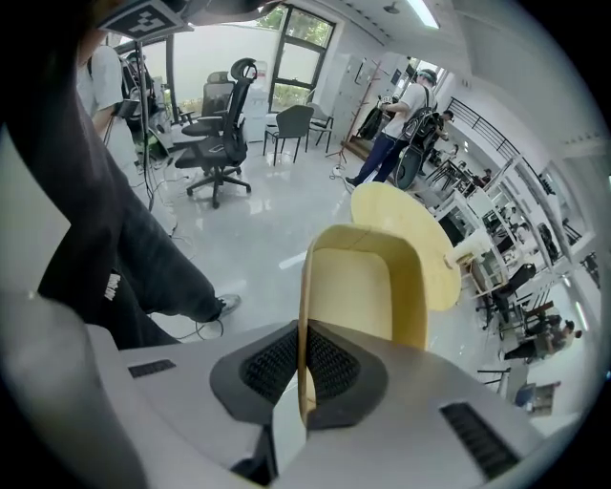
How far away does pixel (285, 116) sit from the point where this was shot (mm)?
1202 mm
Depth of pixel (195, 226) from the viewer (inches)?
41.5 in
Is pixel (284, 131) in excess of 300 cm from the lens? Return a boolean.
false
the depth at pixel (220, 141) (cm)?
107.0 cm
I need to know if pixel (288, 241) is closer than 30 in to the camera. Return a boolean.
false
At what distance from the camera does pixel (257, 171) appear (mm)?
1633 mm
